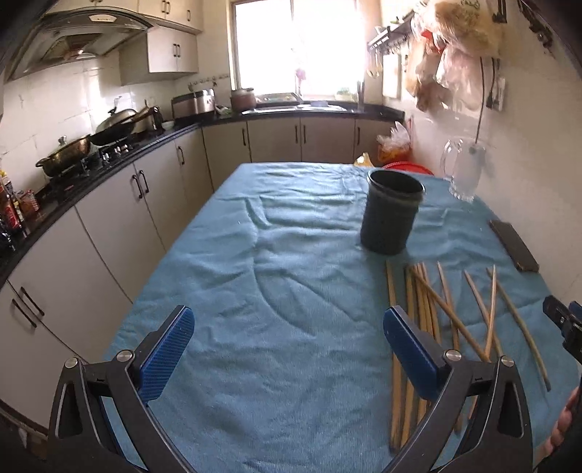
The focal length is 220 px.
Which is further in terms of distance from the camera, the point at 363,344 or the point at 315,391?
the point at 363,344

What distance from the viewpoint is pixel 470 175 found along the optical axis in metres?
0.41

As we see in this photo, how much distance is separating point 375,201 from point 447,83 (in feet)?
2.28

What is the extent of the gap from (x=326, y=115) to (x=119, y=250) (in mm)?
1414

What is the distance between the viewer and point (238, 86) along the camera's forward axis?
1.71 metres

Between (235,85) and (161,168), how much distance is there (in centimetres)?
123.7

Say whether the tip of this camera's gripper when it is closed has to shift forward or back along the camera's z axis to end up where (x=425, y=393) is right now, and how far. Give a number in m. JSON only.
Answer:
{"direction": "back", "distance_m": 0.071}

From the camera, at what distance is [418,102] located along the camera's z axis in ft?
2.71

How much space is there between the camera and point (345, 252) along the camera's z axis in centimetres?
31.0

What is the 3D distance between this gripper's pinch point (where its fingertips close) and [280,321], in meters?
0.11

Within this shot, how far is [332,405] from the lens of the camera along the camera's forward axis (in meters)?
0.15

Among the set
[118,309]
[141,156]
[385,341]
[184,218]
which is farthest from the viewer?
[184,218]

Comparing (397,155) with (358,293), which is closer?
(358,293)

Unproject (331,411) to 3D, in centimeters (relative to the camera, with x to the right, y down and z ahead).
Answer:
(3.6, 14.3, 14.8)

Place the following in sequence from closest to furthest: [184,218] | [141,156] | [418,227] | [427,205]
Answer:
[418,227]
[427,205]
[141,156]
[184,218]

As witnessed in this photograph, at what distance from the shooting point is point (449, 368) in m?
0.06

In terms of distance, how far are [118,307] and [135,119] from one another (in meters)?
0.98

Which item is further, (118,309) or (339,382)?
(118,309)

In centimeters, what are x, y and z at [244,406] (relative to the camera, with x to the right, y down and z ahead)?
(-3.8, 14.2, 15.2)

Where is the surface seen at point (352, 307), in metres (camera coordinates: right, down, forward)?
(0.071, 0.073, 0.237)

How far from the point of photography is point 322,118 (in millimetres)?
1298

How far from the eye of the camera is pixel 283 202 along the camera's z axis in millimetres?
427

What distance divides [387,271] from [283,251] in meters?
0.15

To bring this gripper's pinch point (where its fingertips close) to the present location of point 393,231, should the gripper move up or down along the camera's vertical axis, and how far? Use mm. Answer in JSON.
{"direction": "up", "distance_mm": 49}

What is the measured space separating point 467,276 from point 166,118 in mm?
2287

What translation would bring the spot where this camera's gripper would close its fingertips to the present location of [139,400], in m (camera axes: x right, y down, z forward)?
(-0.044, 0.012, -0.088)

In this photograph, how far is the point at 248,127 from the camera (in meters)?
1.39
